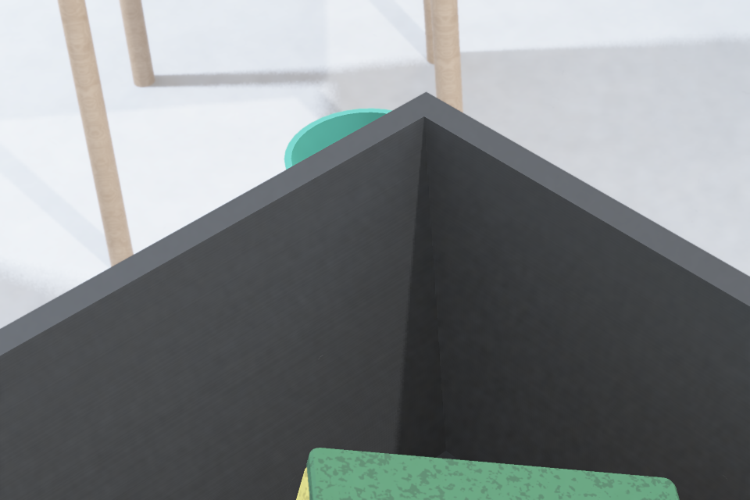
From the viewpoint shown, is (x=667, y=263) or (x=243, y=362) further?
(x=243, y=362)

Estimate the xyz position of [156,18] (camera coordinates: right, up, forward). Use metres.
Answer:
(-0.296, 0.314, 2.575)

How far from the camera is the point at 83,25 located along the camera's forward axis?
6.383 feet

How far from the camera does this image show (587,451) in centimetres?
69.7

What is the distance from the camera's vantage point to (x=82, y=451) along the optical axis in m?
0.64

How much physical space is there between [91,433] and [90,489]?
0.92 inches

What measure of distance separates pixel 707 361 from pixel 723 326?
2.0 centimetres

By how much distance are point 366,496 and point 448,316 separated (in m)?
0.21

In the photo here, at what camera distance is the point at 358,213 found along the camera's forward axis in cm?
67.6

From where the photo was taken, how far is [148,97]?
7.956ft

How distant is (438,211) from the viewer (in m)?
0.70

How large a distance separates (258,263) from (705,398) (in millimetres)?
158

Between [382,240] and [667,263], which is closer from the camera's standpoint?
[667,263]

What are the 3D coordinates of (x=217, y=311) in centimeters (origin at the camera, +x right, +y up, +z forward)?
(-5.4, -2.1, 65.0)

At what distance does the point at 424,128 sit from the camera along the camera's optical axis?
2.231ft

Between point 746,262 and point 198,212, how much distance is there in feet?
2.08

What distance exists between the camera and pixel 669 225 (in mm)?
2146

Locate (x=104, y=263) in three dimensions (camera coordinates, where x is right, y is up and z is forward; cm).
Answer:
(-30.8, -1.6, 216.4)

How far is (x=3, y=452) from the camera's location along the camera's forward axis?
611mm

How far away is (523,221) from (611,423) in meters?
0.08
